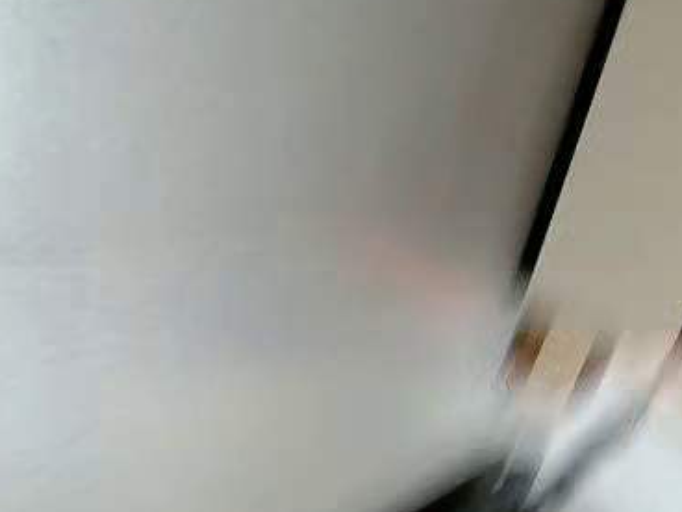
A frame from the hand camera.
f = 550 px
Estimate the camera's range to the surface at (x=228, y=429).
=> About 685 mm.
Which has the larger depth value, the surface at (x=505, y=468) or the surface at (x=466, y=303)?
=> The farther one is the surface at (x=505, y=468).
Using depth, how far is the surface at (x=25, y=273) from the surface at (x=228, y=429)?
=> Estimated: 332 mm.
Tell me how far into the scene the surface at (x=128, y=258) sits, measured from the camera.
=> That's 532 mm.
